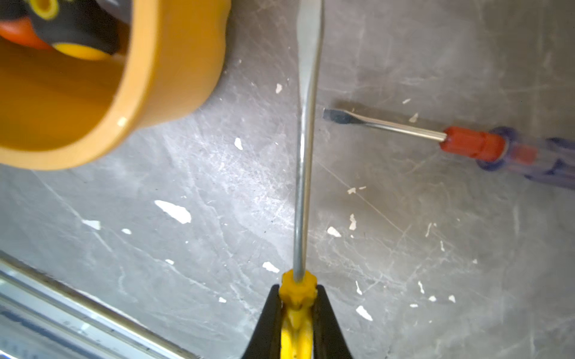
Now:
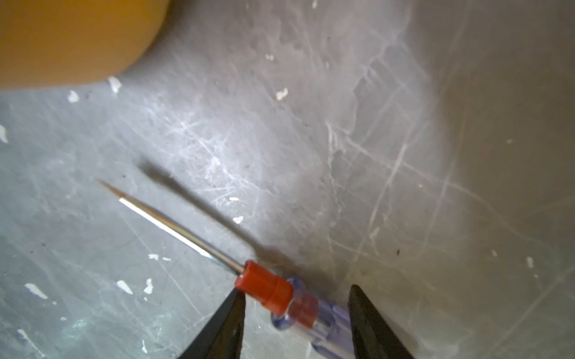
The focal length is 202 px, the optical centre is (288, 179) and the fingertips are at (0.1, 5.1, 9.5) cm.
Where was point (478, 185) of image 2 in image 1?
out of view
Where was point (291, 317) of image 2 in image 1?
[511, 157]
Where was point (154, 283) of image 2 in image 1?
[357, 217]
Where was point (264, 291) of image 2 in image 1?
[476, 144]
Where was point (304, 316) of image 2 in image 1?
[524, 154]
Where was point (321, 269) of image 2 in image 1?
[503, 125]
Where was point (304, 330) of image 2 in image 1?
[525, 165]
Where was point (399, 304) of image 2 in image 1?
out of view
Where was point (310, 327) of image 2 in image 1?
[531, 162]
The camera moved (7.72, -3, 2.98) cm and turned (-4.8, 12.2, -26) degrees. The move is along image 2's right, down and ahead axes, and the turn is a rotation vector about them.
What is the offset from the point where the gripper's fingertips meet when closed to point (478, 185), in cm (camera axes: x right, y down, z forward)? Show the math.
In image 1: out of view, so can't triangulate
Estimated depth: about 8.2 cm
Right of the camera = (x - centre x) * depth / focal length = (478 - 288) * 8.2 / 202 = 7.7 cm
Down from the camera = (y - centre y) * depth / focal length = (185 - 179) * 8.2 / 202 = 0.2 cm
From the fingertips = (right, down, depth) - fingertips = (7.7, 0.2, 8.2) - (0.1, 5.1, 9.5) = (7.6, -4.9, -1.3) cm
If I closed now, would that point be between the fingertips? no
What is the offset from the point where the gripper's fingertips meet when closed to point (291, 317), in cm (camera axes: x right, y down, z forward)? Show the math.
In image 1: (511, 157)
Lens distortion: small
With the camera's turn undone = (511, 157) rotated by (4.8, -12.2, 26) degrees = (426, 220)
Shift in x = 426 - 291 = 135 px
Pixels from centre = 426 - 288 = 138 px
Depth = (focal length * move right - pixels from centre * move ahead) / shift = (202 * 7.72 - 138 * 2.98) / 135 = (1559.44 - 411.24) / 135 = 1148.2 / 135 = 8.5 cm
Right of the camera: about 0.1 cm
Down from the camera: about 5.4 cm
From the fingertips = (right, down, depth) - fingertips = (0.1, 5.4, 8.5) - (0.1, 5.1, 9.5) = (0.0, 0.3, -1.0) cm
If I closed now, would that point be between the fingertips? yes
